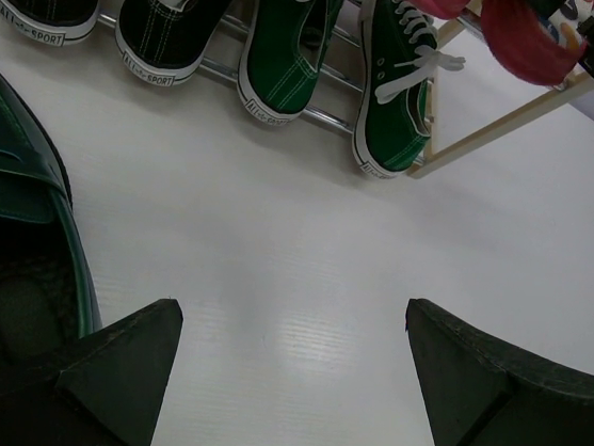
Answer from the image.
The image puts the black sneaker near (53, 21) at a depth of 27.5 centimeters.
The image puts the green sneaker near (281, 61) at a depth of 32.9 centimeters.
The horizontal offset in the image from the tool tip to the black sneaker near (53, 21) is 16.4 centimeters to the left.
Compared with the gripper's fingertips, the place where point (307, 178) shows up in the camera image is higher.
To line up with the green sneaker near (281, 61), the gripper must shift left.
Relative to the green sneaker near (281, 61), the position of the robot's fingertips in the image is lower.
